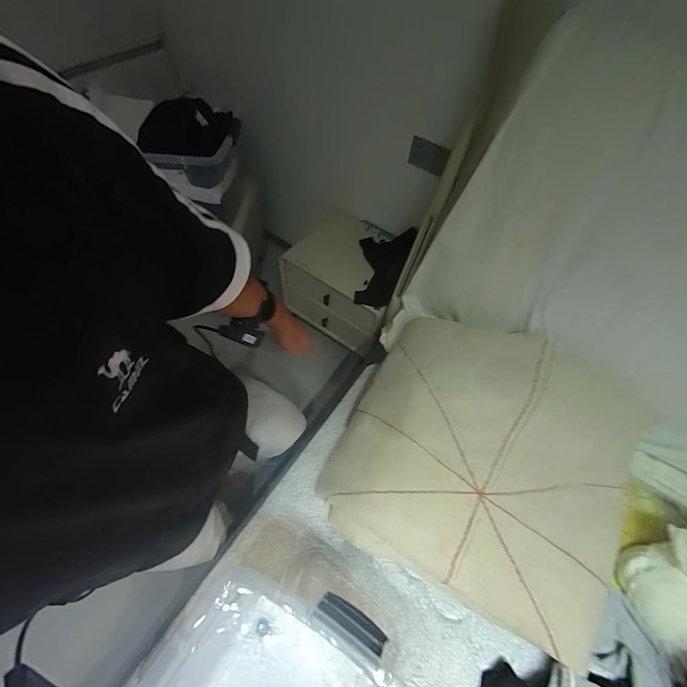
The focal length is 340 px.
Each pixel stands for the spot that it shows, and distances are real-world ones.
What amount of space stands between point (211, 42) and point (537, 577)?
173.0 centimetres

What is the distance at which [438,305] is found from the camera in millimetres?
1045

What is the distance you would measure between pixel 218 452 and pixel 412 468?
0.48 metres

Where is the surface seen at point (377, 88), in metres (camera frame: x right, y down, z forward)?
(0.090, -0.674, 0.886)

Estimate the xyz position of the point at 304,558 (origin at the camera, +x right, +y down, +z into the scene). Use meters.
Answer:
(-0.093, 0.505, 0.789)

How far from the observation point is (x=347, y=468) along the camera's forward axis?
0.81 metres

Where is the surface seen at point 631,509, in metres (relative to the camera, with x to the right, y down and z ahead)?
(0.738, 0.426, 0.859)

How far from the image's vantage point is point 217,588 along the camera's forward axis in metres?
0.74

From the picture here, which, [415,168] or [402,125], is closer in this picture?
[402,125]

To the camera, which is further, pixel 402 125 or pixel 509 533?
pixel 402 125

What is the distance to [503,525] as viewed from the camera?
719 millimetres

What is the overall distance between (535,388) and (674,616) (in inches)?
20.69

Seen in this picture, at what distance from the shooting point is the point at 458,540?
70.0 centimetres

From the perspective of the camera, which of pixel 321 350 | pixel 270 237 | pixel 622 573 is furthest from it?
pixel 270 237

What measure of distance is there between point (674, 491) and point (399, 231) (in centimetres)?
118.4

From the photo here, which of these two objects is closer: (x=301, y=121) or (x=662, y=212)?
(x=662, y=212)

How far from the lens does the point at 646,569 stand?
2.433 ft

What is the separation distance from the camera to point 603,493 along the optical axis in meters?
0.78

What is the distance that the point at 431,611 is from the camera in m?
0.75

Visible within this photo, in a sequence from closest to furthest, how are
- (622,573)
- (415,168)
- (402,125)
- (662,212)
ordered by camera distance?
(662,212) < (622,573) < (402,125) < (415,168)

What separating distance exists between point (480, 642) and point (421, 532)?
0.29 m

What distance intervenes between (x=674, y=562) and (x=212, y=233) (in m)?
1.08

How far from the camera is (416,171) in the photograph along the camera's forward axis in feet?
3.76
